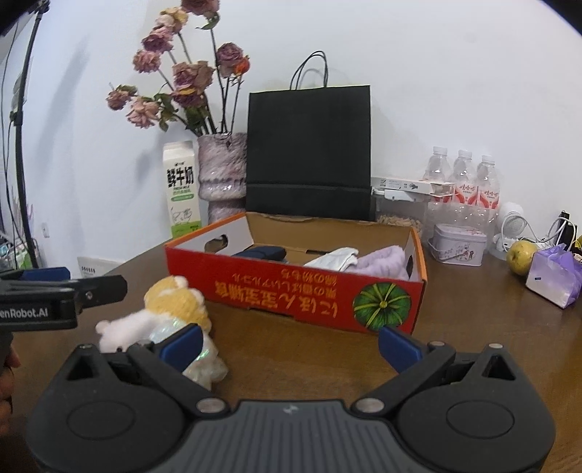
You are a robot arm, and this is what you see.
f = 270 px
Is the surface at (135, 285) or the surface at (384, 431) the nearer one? surface at (384, 431)
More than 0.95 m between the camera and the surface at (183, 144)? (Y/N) N
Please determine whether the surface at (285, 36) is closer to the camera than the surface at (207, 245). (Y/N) N
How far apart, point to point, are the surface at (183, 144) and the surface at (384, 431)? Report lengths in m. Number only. 0.631
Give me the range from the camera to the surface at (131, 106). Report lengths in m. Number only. 0.417
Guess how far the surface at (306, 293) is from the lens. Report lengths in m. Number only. 0.283
